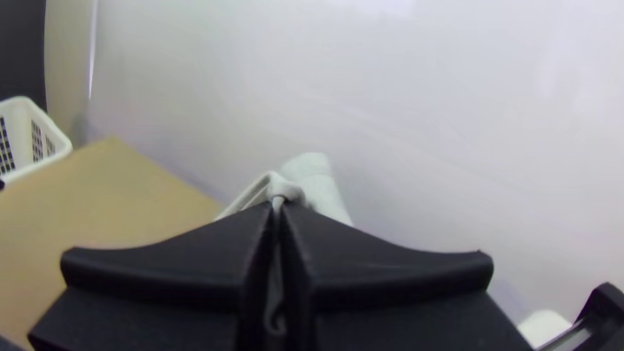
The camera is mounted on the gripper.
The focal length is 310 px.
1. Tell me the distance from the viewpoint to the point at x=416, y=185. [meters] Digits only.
0.572
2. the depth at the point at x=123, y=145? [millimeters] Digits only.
648
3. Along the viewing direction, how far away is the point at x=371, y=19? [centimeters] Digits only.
47.3
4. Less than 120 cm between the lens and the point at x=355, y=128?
yep
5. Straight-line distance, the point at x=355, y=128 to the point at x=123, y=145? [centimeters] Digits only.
55.3
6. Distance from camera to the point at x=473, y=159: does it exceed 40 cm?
yep
